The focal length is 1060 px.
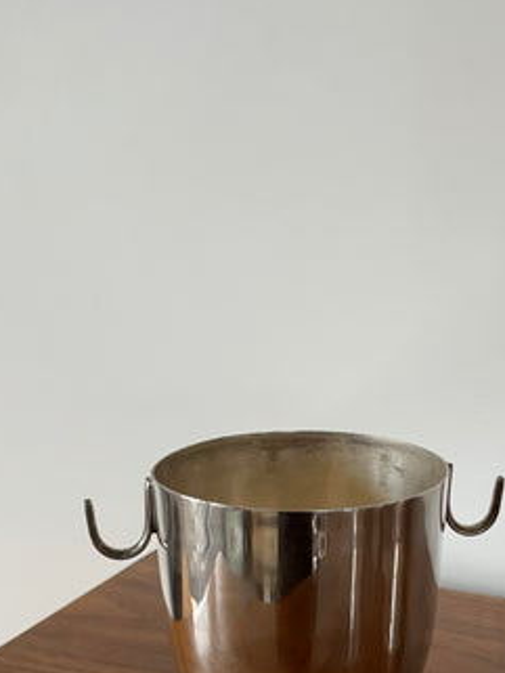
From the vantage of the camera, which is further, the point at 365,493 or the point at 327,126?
the point at 327,126

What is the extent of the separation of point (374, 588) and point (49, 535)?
55 centimetres

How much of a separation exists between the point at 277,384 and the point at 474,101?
0.25 meters

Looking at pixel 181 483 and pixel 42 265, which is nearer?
pixel 181 483

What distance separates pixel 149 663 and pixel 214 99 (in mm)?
409

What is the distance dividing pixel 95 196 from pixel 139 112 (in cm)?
8

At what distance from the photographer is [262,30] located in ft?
2.56

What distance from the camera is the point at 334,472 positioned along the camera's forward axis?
59 centimetres

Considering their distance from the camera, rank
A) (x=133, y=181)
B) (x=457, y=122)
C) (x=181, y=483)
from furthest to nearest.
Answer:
(x=133, y=181), (x=457, y=122), (x=181, y=483)

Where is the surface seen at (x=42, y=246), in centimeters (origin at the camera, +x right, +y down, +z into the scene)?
(-17, -7, 91)

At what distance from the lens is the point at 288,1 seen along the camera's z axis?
30.3 inches

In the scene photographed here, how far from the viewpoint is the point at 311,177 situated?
78 cm

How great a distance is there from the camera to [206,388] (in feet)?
2.76

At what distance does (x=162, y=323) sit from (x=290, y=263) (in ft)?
0.41

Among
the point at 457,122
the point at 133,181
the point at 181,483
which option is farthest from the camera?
the point at 133,181

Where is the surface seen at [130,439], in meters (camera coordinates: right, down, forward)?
(-0.10, 0.09, 0.89)

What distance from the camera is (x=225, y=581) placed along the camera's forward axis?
1.51ft

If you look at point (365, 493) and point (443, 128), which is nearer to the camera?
point (365, 493)

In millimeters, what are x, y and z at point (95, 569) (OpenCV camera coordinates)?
(-139, 205, 929)

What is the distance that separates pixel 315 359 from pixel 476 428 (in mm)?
133

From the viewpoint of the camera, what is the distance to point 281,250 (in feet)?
2.60

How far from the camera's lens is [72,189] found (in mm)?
882

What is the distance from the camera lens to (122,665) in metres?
0.64
